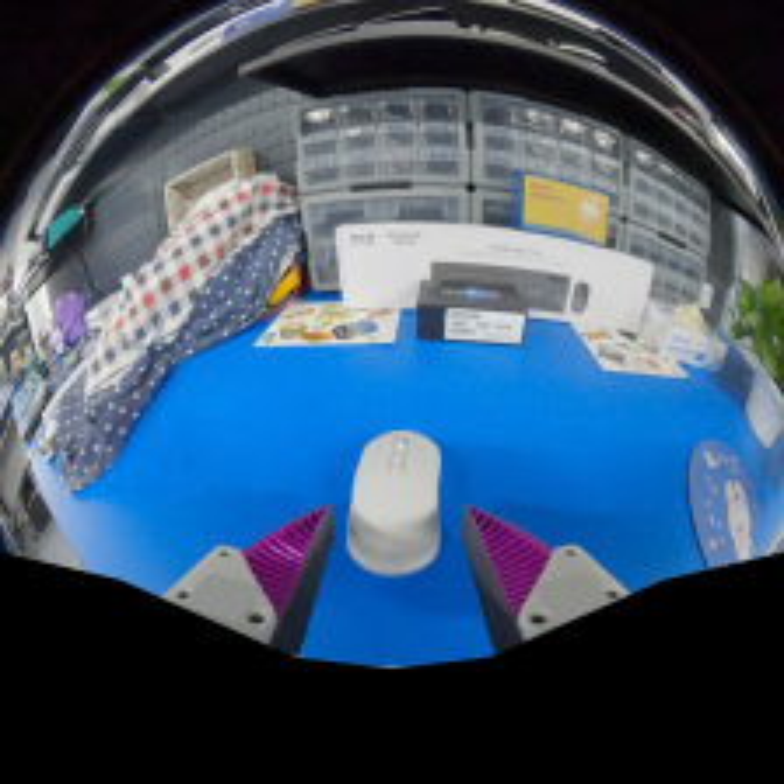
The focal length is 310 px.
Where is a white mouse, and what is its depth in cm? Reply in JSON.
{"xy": [393, 519], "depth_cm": 17.9}
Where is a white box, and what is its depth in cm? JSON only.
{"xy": [383, 264], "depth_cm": 43.0}
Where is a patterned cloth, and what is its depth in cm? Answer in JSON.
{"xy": [152, 306], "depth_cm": 33.3}
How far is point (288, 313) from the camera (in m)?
0.497
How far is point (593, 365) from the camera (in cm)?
34.2
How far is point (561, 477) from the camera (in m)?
0.222
